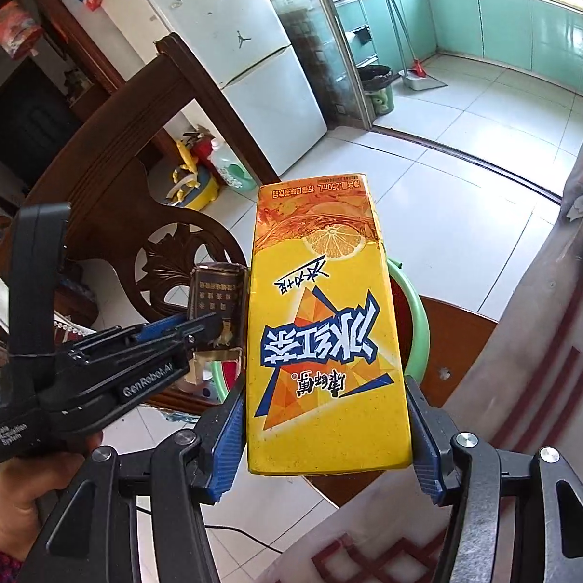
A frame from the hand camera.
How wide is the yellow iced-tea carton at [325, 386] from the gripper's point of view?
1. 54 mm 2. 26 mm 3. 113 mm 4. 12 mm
1.
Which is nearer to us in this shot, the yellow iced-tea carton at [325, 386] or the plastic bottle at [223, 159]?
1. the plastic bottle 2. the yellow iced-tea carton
2.
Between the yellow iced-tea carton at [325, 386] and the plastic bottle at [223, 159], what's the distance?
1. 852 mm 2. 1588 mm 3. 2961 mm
2.
